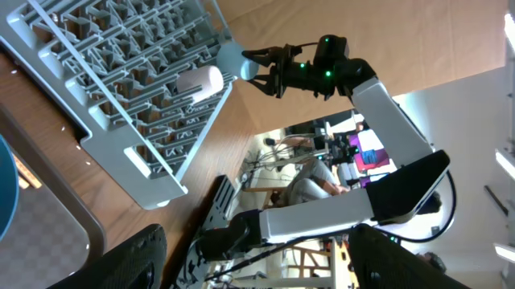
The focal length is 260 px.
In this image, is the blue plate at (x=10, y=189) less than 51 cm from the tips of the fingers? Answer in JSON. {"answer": true}
